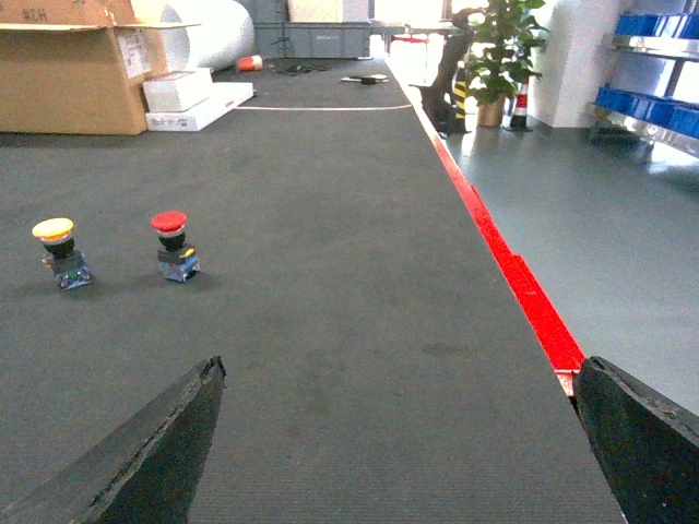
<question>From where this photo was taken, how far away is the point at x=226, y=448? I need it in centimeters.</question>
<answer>32.9 cm</answer>
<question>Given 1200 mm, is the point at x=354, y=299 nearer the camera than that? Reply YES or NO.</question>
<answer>YES</answer>
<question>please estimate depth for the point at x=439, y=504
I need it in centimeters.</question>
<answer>29.5 cm</answer>
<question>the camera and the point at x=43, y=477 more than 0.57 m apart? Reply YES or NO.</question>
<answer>NO</answer>
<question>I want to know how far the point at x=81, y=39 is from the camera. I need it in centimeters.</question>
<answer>99.1 cm</answer>
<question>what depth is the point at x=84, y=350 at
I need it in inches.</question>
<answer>16.5 in</answer>
